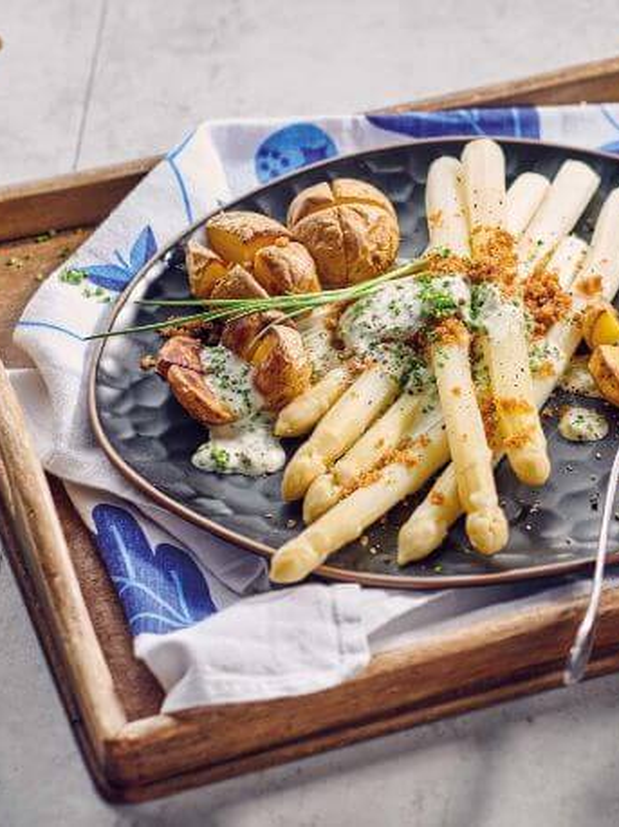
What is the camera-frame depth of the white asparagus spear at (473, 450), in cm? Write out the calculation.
Opposite edges: (444, 320), (491, 553)
Actual size parallel to the image plane ≈ 10.3 cm
Size in pixels = √((491 - 444)² + (553 - 320)²) = 238 px
Focal length ≈ 2220 px
Depth = focal length × actual size / size in pixels = 2220 × 10.3 / 238 = 96.1 cm
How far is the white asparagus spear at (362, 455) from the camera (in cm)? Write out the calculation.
Opposite edges: (302, 517), (433, 390)
Actual size parallel to the image plane ≈ 8.0 cm
Size in pixels = √((433 - 302)² + (517 - 390)²) = 182 px
Depth = focal length × actual size / size in pixels = 2220 × 8.0 / 182 = 97.6 cm
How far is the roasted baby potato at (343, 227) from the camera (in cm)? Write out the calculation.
Opposite edges: (286, 225), (399, 225)
Actual size parallel to the image plane ≈ 5.4 cm
Size in pixels = 399 - 286 = 113 px
Depth = focal length × actual size / size in pixels = 2220 × 5.4 / 113 = 106.1 cm
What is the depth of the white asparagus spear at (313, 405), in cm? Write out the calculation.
Opposite edges: (275, 435), (352, 373)
Actual size parallel to the image plane ≈ 4.4 cm
Size in pixels = √((352 - 275)² + (435 - 373)²) = 99 px
Depth = focal length × actual size / size in pixels = 2220 × 4.4 / 99 = 98.7 cm
